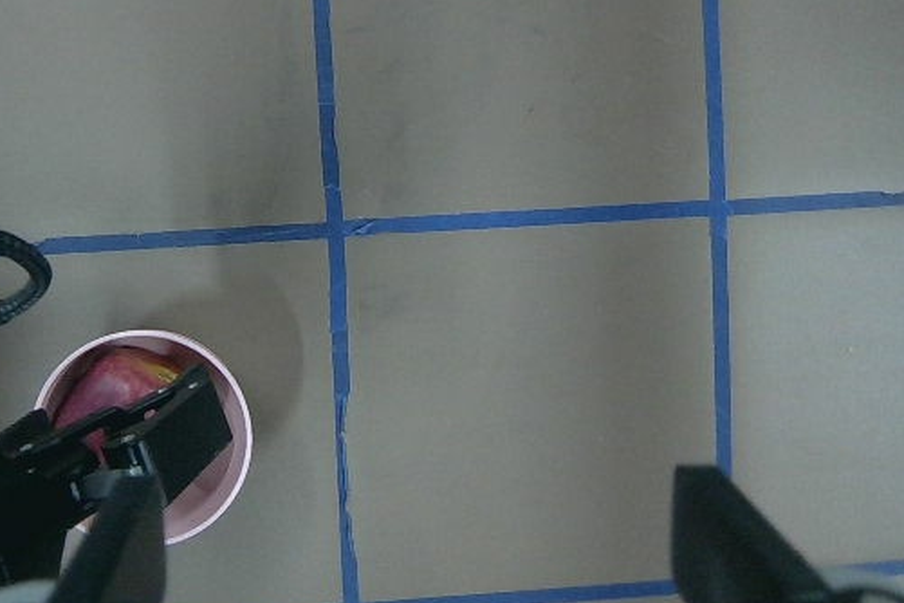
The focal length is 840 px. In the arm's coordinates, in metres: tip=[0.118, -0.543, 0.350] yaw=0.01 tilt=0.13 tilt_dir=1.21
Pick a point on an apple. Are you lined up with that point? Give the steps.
Apple: at (123, 374)
Spot straight below the gripper: (349, 294)
Error right in the picture ≈ -0.128 m
Error up in the picture ≈ -0.037 m
Picture right, in the arm's axes = (cos(yaw), sin(yaw)) = (cos(0.01), sin(0.01)) = (1.000, 0.010)
Picture up, in the arm's axes = (-sin(yaw), cos(yaw)) = (-0.010, 1.000)
Move = error right × picture right + error up × picture up = -0.128 × (1.000, 0.010) + (-0.037) × (-0.010, 1.000) = (-0.128, -0.038) m
Target = tip + move = (0.118, -0.543) + (-0.128, -0.038) = (-0.010, -0.581) m
Distance to move = √((-0.128)² + (-0.038)²) = 0.134 m
Lined up (within 0.02 m)? 0.134 ≥ 0.02, so no
